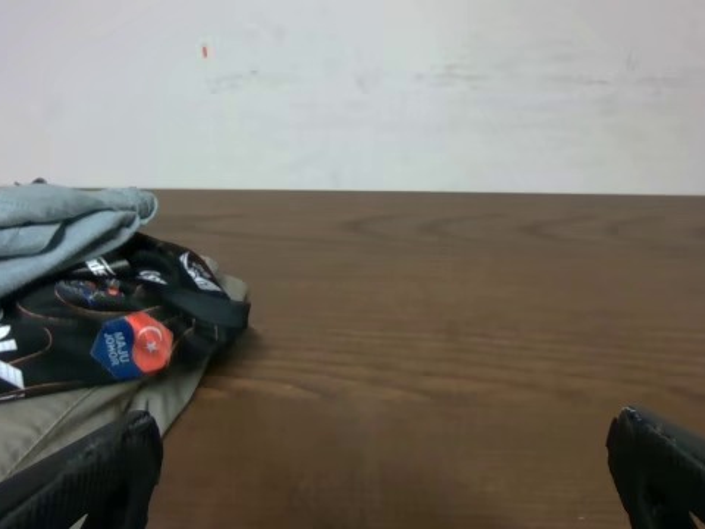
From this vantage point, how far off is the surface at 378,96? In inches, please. 21.7 in
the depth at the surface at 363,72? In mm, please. 540 mm
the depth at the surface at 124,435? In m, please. 0.085 m
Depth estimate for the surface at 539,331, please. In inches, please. 14.6 in
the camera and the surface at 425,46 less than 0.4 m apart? no
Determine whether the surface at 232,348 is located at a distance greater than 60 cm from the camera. no
